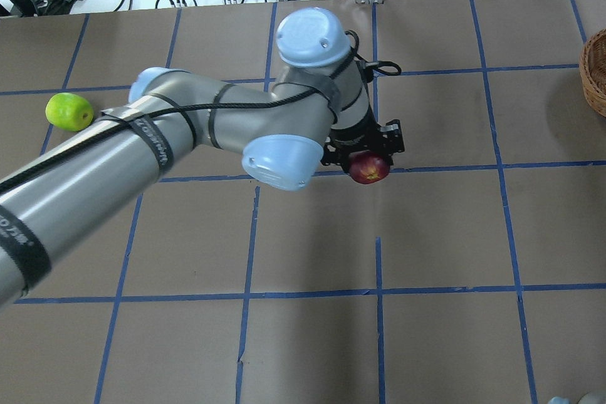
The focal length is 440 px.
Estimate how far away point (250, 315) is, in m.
0.780
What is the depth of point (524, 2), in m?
1.042
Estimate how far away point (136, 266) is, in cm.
83.0
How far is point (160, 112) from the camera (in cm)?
42.7
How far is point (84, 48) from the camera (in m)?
1.065
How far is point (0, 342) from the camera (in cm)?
78.4
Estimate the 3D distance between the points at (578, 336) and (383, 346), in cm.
32.9
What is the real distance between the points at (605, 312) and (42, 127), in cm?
121.0
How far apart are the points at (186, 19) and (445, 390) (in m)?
1.012
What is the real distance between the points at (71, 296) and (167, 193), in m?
0.249
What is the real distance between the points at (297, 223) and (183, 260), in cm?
22.5
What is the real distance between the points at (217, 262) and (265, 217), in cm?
12.2
